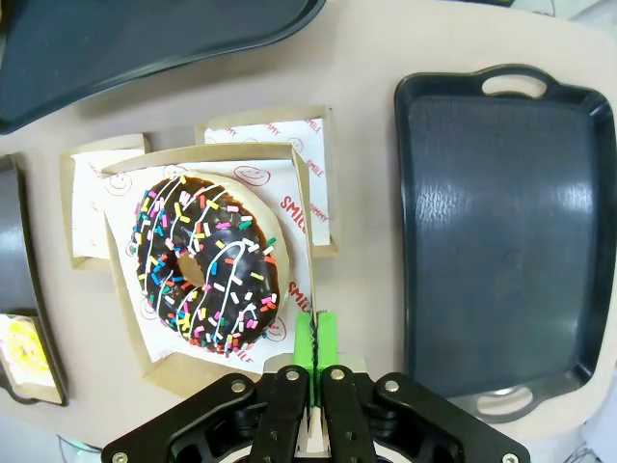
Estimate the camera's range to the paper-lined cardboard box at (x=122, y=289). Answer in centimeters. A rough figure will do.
The camera is 19 cm from the paper-lined cardboard box at (x=122, y=289).
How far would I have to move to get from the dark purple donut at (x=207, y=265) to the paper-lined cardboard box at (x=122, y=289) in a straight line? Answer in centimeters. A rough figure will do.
It's about 8 cm.
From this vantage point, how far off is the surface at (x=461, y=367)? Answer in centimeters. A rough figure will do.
Looks like 37 cm.
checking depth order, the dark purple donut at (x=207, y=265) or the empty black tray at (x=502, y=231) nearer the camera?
The dark purple donut sits closer.
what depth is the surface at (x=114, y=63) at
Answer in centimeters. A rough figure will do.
Its depth is about 21 cm.
